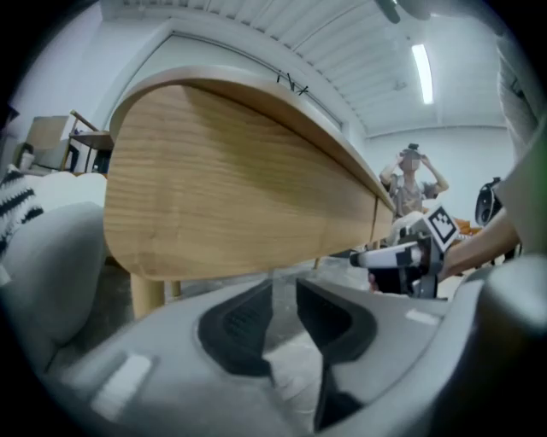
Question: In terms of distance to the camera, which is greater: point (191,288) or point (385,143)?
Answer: point (385,143)

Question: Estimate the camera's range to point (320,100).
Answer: around 1.86 metres

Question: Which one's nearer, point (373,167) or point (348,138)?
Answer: point (348,138)

